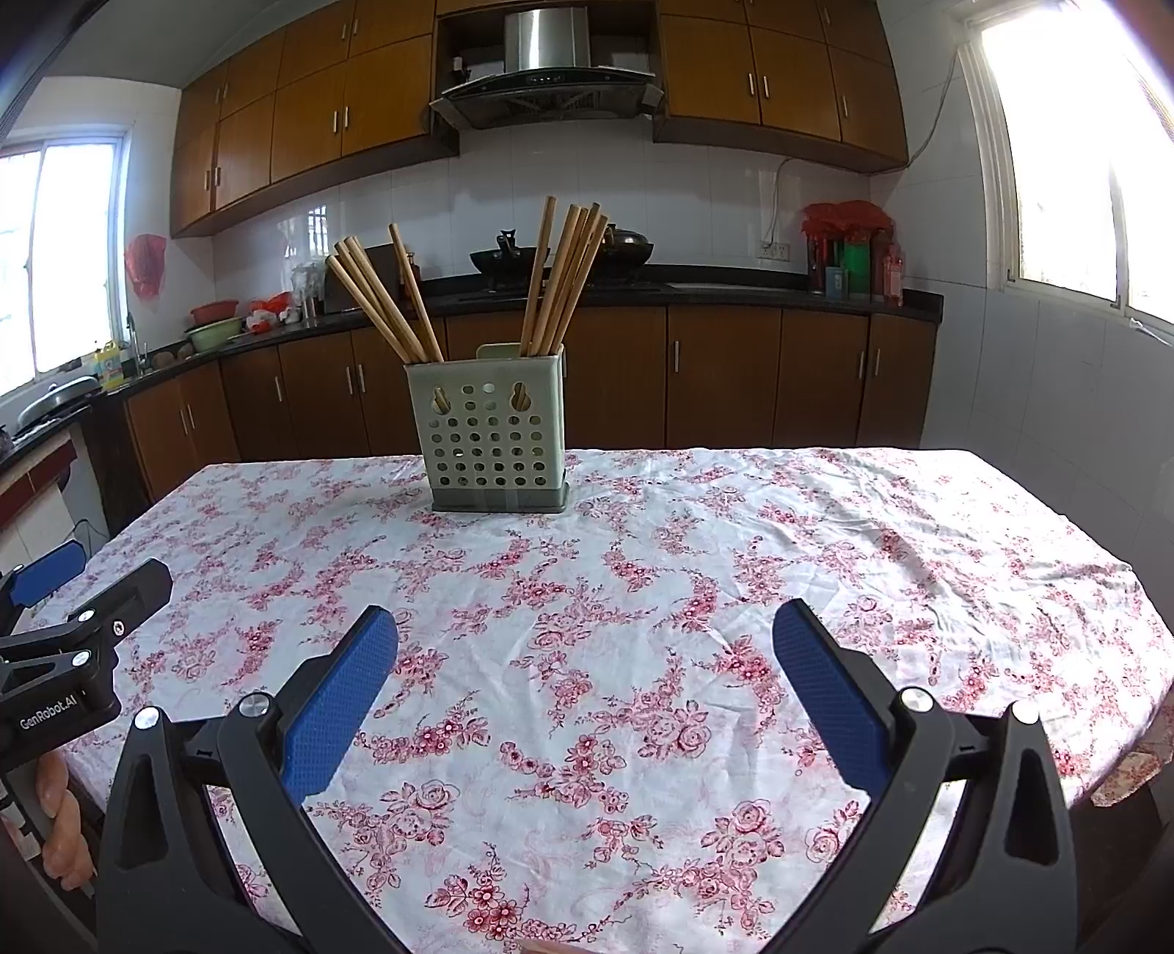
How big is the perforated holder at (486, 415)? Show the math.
Physical span: about 15.5 cm
Edge pixels: (483, 345), (490, 511)
Span in pixels = sqrt((490 - 483)^2 + (511 - 345)^2) = 166 px
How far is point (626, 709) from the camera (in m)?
0.216
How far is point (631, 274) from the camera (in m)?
1.638
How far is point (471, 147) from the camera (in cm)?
163.1
